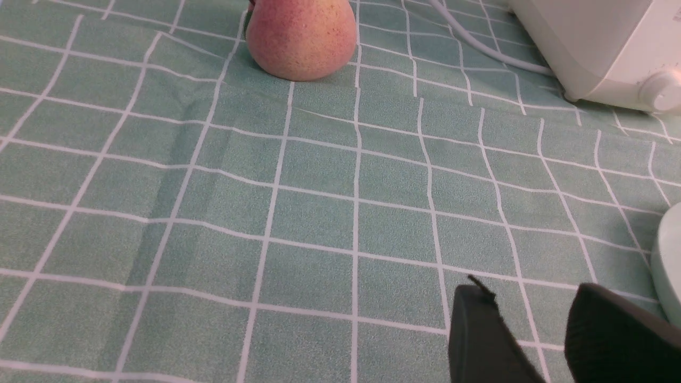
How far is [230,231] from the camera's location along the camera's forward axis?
8.77 inches

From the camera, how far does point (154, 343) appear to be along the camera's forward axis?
180mm

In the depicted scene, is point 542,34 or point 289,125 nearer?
point 289,125

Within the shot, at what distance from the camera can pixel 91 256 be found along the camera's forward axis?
7.72 inches

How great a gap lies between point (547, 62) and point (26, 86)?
1.294 feet

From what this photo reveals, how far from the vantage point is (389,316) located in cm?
21.8

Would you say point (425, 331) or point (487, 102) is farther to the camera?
point (487, 102)

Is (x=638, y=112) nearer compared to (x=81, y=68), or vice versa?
(x=81, y=68)

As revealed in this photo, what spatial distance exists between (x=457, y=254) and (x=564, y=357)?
0.466 ft

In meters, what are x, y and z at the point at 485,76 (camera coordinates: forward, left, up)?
(0.393, -0.116, 0.099)

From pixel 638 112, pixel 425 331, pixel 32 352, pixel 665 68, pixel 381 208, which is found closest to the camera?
pixel 32 352

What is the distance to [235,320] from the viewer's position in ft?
0.640

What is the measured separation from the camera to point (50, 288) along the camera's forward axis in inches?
7.19

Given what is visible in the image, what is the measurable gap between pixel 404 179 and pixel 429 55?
0.153 metres

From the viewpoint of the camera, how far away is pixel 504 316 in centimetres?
23.6

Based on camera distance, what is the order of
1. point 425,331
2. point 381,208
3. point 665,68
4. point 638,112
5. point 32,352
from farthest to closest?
point 638,112 > point 665,68 > point 381,208 > point 425,331 > point 32,352

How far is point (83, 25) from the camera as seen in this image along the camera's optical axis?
28.9 cm

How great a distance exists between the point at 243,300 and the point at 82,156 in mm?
105

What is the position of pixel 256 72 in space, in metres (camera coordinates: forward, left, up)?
(0.310, 0.056, 0.080)

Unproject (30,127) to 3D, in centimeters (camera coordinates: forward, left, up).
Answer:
(22.9, 14.9, 3.3)

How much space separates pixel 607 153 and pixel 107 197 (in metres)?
0.341

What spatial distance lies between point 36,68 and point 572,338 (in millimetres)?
278

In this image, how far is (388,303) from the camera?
222 mm
